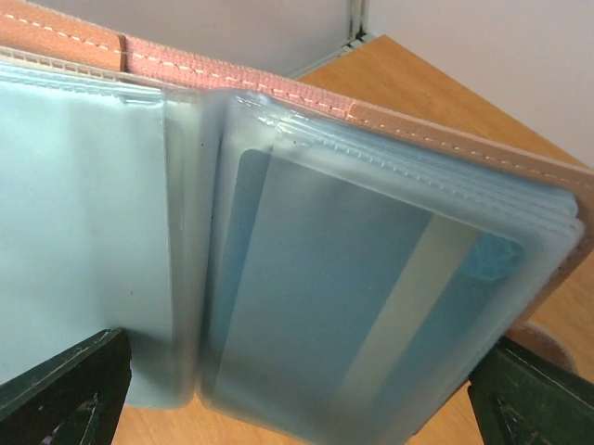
Is the blue card at (371,306) less than 0.01 metres from the gripper's fingertips? True or false?
False.
